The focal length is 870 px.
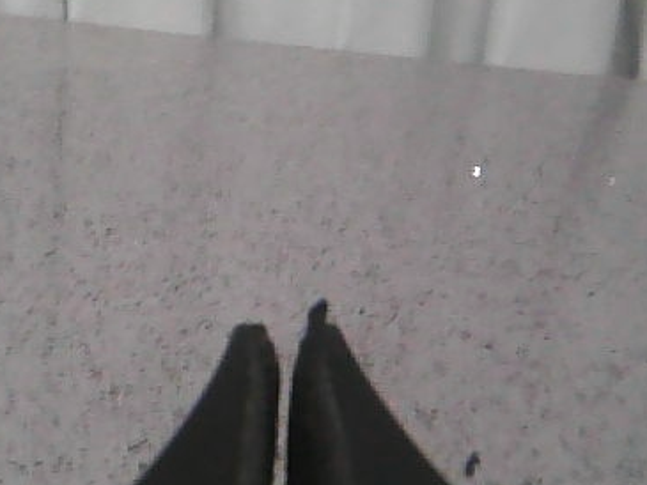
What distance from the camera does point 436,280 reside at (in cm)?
35.5

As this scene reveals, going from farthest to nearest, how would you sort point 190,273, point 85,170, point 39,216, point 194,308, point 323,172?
point 323,172
point 85,170
point 39,216
point 190,273
point 194,308

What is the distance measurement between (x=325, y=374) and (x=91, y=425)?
17.7cm

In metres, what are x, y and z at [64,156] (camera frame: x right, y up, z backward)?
(-0.125, 0.041, -0.415)

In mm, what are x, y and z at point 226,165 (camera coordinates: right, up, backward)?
(-48, 38, -427)

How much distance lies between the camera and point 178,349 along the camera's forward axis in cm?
29.4

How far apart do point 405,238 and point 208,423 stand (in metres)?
0.299

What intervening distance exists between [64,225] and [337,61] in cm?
29.2

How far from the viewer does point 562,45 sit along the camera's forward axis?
25.09 inches

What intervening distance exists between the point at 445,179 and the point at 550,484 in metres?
0.208

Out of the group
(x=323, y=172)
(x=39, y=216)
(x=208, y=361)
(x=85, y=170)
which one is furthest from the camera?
(x=323, y=172)

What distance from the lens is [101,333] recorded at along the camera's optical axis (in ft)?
0.973

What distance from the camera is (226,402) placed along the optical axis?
9.2 cm

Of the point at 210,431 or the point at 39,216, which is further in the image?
the point at 39,216

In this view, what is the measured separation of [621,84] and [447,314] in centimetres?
36.3

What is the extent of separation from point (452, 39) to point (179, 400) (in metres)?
0.451

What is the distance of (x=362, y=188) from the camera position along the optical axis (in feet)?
1.384

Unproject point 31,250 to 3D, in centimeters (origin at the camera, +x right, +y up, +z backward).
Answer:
(-11.4, -0.3, -33.9)

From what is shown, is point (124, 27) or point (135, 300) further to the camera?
point (124, 27)

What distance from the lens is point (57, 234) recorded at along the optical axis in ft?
1.153

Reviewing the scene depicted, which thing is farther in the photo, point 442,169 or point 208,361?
point 442,169

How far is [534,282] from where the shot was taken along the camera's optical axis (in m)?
0.364

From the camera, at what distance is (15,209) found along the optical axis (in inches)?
14.39
